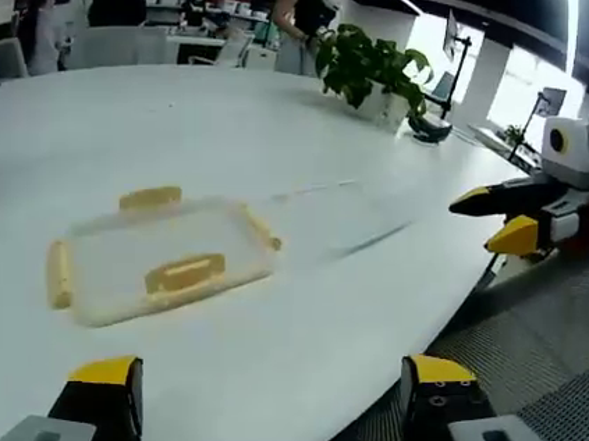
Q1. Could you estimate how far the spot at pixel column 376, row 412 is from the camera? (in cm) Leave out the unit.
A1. 16.3

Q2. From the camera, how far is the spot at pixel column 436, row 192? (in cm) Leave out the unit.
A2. 53.1

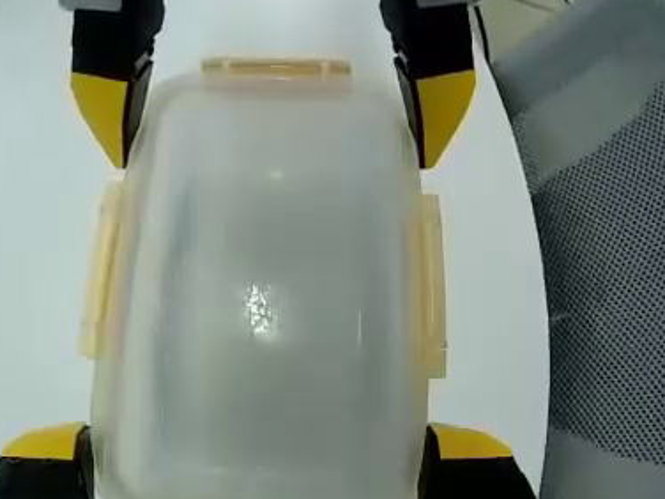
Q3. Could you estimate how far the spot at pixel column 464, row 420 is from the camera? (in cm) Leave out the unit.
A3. 17.6

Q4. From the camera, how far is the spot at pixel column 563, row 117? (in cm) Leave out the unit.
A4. 23.5

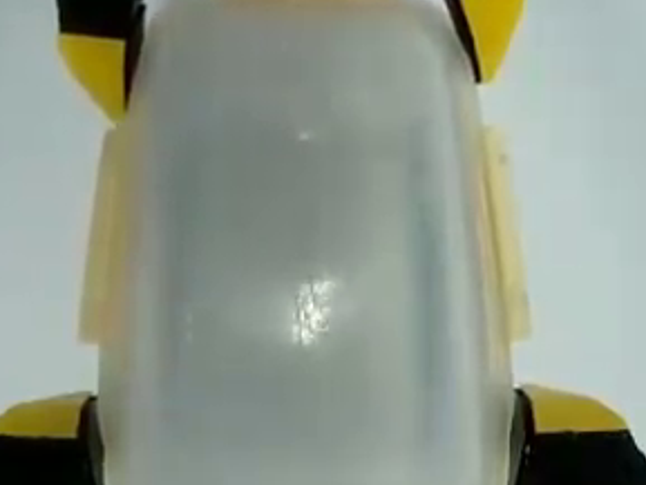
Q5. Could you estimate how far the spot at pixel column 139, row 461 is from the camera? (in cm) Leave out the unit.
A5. 12.4

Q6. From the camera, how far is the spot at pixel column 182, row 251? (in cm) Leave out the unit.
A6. 14.3

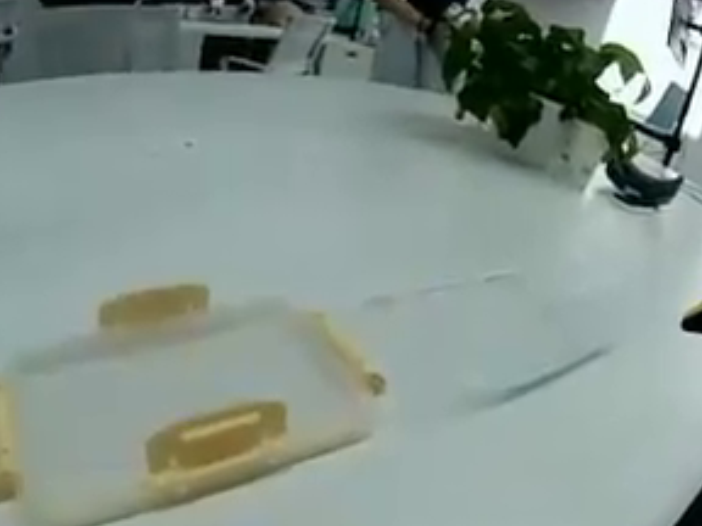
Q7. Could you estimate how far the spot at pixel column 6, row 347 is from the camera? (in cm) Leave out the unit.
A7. 23.7

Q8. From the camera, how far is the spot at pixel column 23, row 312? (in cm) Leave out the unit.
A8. 26.6

